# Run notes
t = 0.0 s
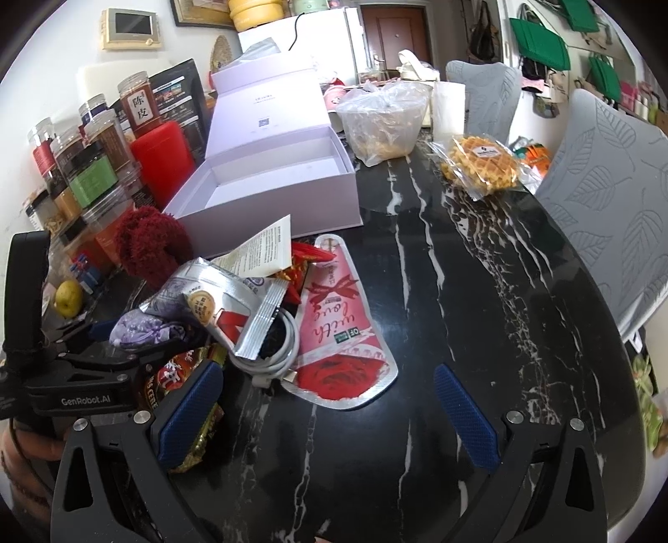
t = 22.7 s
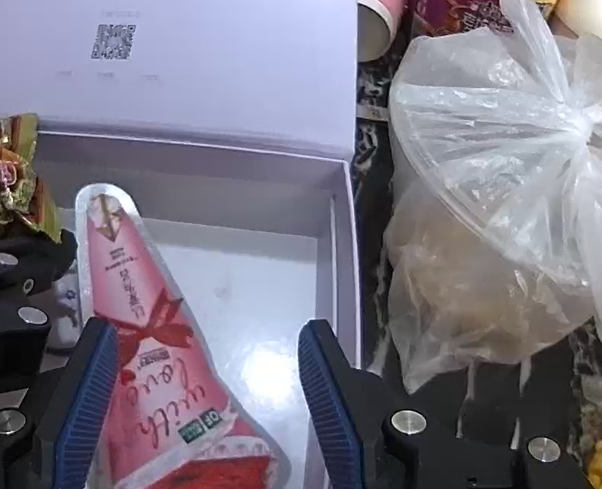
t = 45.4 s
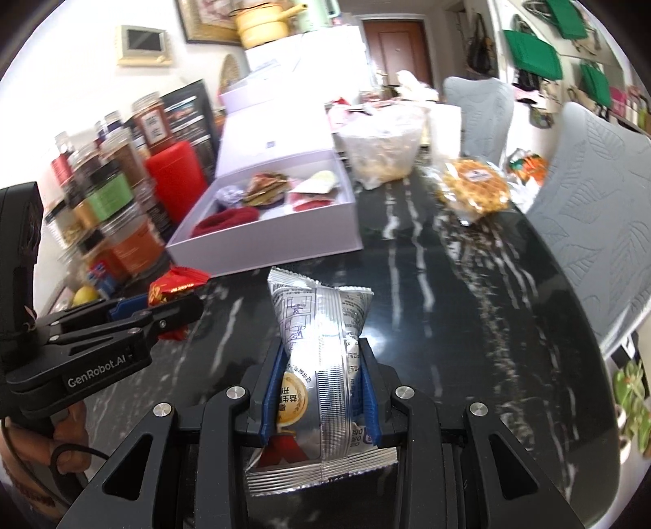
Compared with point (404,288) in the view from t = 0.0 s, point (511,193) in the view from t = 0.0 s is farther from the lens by 7.1 centimetres.
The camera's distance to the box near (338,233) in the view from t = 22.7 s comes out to 19.5 centimetres.
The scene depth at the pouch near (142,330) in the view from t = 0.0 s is 15.7 centimetres.
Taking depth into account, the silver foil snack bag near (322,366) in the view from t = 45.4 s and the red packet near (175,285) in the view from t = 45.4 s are 12.3 centimetres apart.
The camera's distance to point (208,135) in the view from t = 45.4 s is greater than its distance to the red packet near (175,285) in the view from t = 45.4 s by 28.3 centimetres.
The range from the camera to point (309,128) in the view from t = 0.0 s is 36.4 centimetres.
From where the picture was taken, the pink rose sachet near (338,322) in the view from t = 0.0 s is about 17.0 centimetres away.
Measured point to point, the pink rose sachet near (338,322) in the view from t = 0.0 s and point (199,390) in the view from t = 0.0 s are 10.3 centimetres apart.
